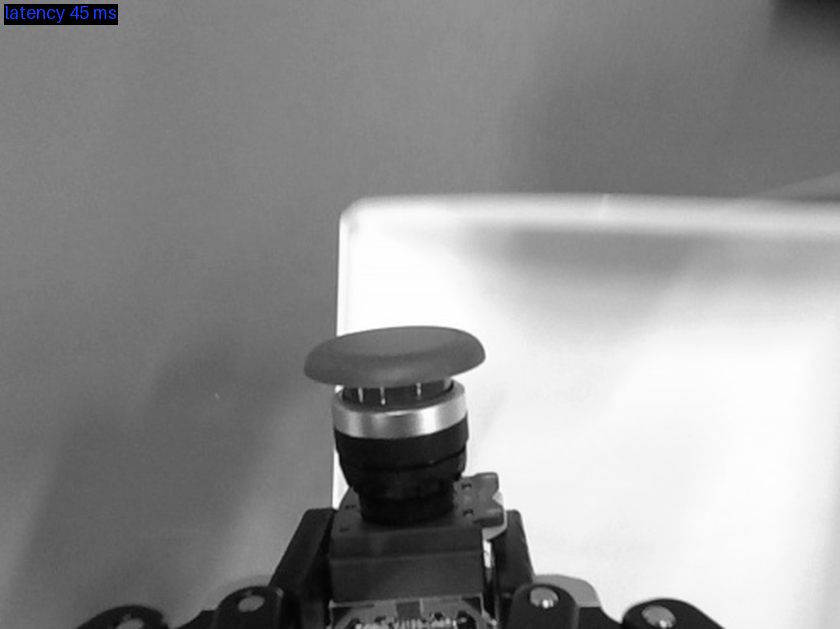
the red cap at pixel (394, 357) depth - 140 mm
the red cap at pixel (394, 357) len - 38 mm
